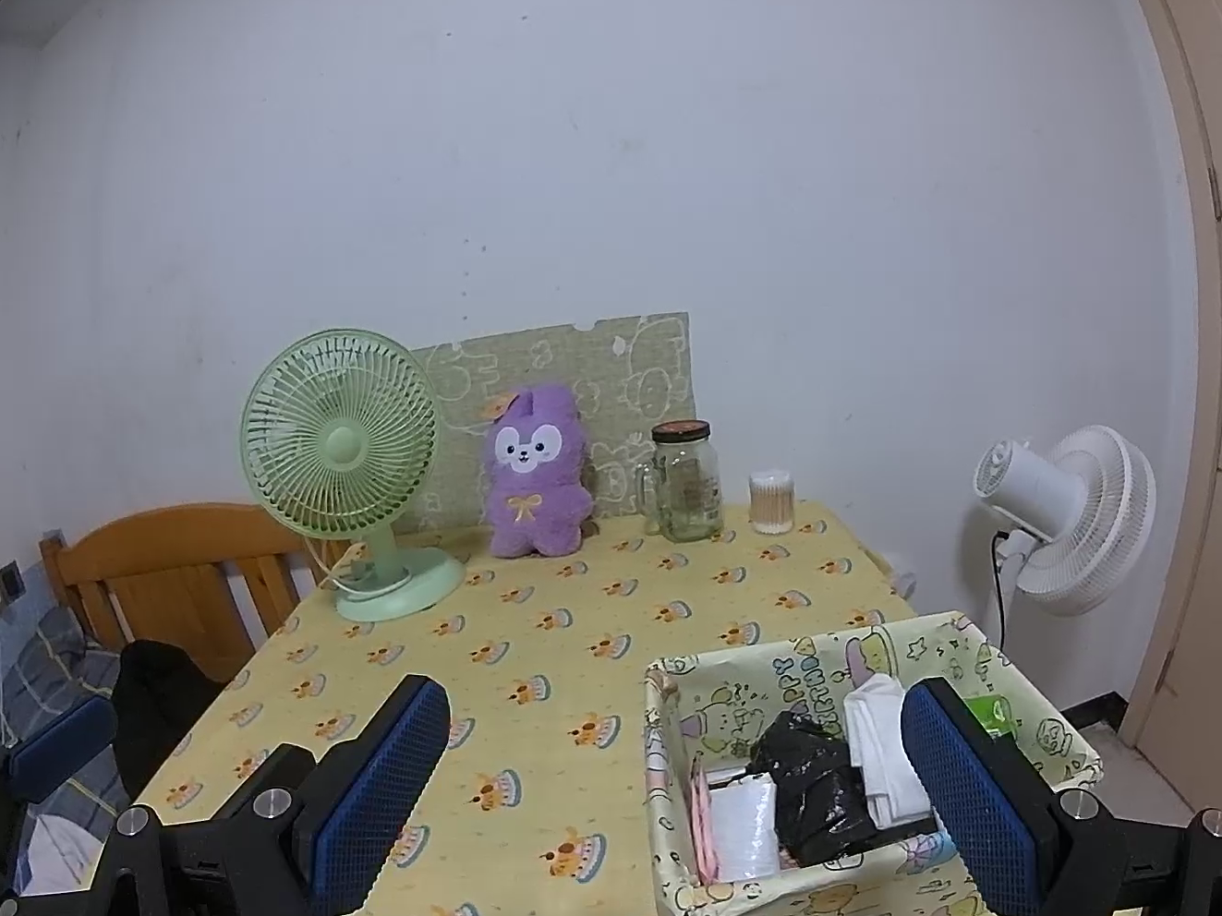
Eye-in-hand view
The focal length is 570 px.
**Question:** Counting objects from the left edge of the photo, would the white floor fan at pixel (1075, 510) be counted before the pale green fan at pixel (342, 415)?
**Answer:** no

**Question:** In the camera's view, should the gripper head left or right to get from the purple plush toy to the white floor fan at pixel (1075, 510)?
**Answer:** right

**Question:** In which direction, rightward or leftward from the camera, would a sideways sweep of the pale green fan at pixel (342, 415) bring it into contact with the purple plush toy?
**Answer:** rightward

**Question:** To bring the camera into contact with one of the purple plush toy or the pale green fan at pixel (342, 415), which needs less travel?
**Answer:** the pale green fan

**Question:** Would a stick that only spans the distance from the camera to the pale green fan at pixel (342, 415) be long enough to touch the purple plush toy from the camera?
**Answer:** no

